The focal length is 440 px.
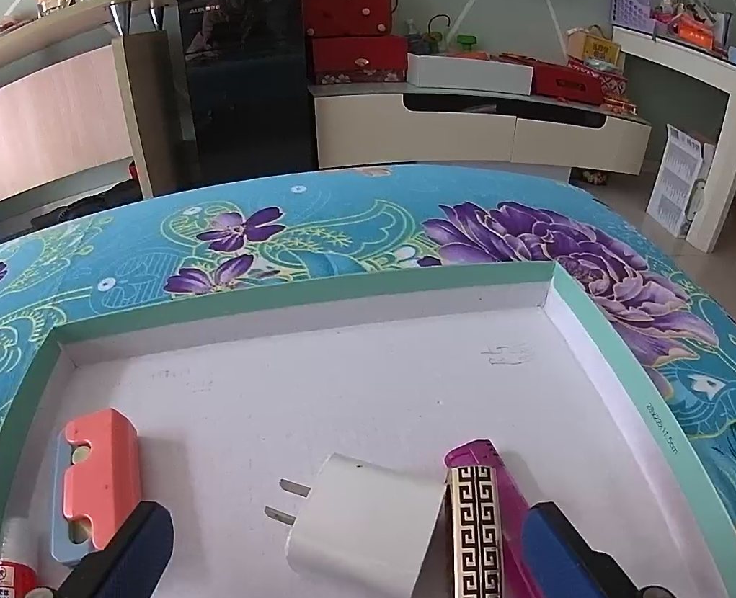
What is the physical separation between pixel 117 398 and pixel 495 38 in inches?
70.42

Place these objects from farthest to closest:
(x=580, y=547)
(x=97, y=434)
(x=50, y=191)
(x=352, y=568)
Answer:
1. (x=50, y=191)
2. (x=97, y=434)
3. (x=352, y=568)
4. (x=580, y=547)

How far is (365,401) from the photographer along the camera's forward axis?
0.194m

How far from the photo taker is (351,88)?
1.237 metres

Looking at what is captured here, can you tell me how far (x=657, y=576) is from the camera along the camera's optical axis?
0.119 m

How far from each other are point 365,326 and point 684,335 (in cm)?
20.4

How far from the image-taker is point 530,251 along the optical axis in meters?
0.299

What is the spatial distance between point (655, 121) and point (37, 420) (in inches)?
92.67

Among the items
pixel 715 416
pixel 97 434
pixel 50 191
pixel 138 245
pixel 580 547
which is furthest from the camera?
pixel 50 191

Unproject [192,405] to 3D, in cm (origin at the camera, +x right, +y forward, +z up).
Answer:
(-8.3, 19.2, -4.8)

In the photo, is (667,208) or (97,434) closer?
(97,434)

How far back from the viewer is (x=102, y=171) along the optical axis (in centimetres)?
134.1

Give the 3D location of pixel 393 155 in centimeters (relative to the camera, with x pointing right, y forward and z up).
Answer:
(8.2, 132.1, 44.9)

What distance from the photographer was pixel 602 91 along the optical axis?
1428mm

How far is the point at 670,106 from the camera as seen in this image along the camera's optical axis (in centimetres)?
164.3

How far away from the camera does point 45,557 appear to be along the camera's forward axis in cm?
12.4

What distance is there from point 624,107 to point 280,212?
5.632ft

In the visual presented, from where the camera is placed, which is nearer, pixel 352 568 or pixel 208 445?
pixel 352 568

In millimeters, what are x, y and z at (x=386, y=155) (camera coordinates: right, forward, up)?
(60, 1316, 446)

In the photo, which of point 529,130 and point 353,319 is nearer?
point 353,319

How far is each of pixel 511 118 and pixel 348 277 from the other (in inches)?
52.26

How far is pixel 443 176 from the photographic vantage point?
0.395m

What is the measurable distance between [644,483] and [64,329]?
11.82 inches
